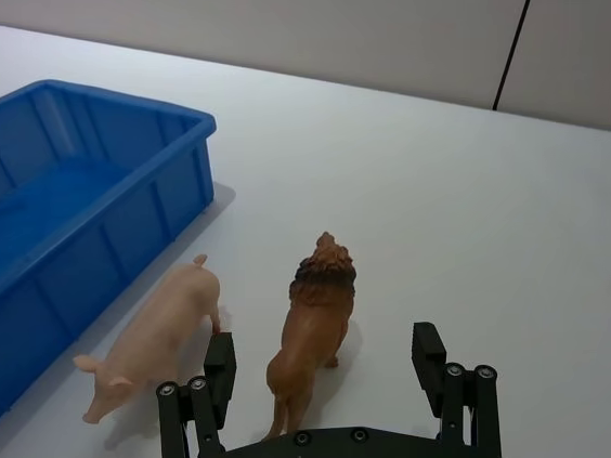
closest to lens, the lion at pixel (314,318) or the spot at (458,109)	The lion at pixel (314,318)
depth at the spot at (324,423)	8.7 inches
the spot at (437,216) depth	13.6 inches
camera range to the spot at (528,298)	11.0 inches
